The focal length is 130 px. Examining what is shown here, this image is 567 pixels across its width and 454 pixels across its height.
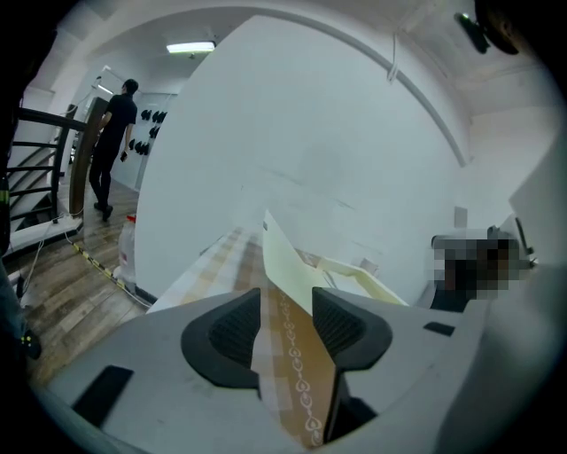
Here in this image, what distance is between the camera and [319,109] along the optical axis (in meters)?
0.50

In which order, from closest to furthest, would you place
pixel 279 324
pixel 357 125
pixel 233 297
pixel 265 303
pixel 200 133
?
pixel 233 297 → pixel 279 324 → pixel 265 303 → pixel 200 133 → pixel 357 125

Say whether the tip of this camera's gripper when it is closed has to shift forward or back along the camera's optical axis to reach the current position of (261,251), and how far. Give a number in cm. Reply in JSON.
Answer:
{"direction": "forward", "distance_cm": 32.7}

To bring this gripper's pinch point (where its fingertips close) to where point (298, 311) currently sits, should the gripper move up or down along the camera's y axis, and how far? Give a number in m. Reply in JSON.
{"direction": "down", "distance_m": 0.118}

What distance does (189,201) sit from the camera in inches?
20.78

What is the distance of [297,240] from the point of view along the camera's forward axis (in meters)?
0.62

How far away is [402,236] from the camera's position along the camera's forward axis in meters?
0.70

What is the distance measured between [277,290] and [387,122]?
0.98 metres

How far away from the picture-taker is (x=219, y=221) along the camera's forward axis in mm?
562

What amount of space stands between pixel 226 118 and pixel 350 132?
1.900 feet

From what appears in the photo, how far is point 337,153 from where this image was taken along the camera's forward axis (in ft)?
1.81

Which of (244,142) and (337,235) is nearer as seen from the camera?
(244,142)

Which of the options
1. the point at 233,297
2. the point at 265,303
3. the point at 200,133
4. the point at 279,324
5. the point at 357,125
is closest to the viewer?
the point at 233,297

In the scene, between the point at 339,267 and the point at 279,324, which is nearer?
the point at 279,324

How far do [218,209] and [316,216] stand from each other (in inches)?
17.51

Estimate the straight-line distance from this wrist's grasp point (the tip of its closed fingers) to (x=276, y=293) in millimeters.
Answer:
187

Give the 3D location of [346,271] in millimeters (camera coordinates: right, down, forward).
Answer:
(248, 189, 496)

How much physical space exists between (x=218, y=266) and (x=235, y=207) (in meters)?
0.34

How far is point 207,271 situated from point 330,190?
56.2cm

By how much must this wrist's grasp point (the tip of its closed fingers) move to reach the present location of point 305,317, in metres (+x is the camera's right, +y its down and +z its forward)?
(0.030, 0.126, 0.116)

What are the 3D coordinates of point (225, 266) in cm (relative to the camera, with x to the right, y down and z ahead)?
(-13.6, 9.4, 28.2)

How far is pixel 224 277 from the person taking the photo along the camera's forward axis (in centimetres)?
24.7

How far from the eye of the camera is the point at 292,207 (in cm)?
58.5

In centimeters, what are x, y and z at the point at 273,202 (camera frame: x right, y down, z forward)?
(-5.2, -9.8, 57.2)

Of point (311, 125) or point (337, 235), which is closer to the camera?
point (311, 125)

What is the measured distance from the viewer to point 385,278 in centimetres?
75.8

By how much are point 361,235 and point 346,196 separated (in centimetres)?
22.8
